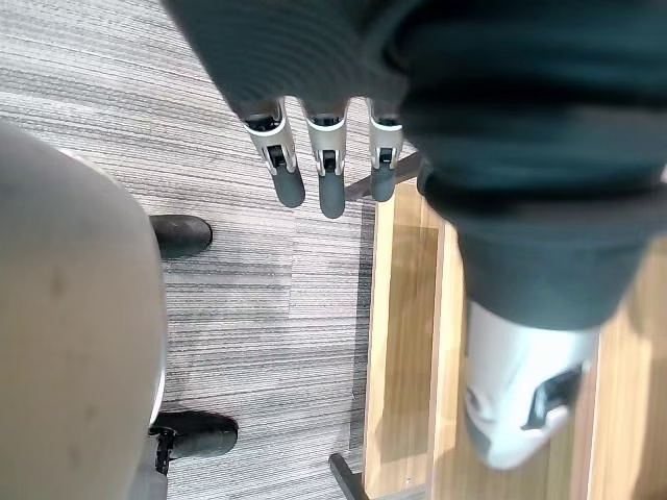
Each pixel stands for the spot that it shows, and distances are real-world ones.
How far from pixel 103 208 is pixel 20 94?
1.539ft

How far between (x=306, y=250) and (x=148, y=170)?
277mm

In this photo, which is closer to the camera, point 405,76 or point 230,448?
point 405,76

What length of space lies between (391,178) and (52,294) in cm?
15.0

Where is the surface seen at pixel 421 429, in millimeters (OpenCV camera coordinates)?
(144, 305, 565)

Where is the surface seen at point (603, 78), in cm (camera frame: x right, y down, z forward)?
(2.9, -2.0, 3.5)

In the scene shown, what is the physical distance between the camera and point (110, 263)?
13.4cm

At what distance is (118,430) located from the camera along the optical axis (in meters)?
0.127

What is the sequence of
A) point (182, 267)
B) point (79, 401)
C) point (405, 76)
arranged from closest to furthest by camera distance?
point (405, 76) < point (79, 401) < point (182, 267)

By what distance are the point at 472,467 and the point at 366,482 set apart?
25.7 centimetres

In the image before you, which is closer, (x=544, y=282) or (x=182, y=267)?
(x=544, y=282)

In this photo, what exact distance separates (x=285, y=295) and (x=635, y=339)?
1.527ft

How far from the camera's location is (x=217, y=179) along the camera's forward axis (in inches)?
20.27

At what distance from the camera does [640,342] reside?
222 millimetres

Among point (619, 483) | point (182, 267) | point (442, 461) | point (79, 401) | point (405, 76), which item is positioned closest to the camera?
point (405, 76)

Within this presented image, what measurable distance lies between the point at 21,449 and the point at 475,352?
0.437 feet

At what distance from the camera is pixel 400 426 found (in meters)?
0.550

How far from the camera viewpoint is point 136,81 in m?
0.465

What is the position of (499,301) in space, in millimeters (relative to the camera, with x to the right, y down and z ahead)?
(31, 8, 61)

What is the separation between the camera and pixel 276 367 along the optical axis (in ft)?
1.862

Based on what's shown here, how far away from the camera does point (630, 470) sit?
228 mm

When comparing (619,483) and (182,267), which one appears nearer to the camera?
(619,483)

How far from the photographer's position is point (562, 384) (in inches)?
2.38
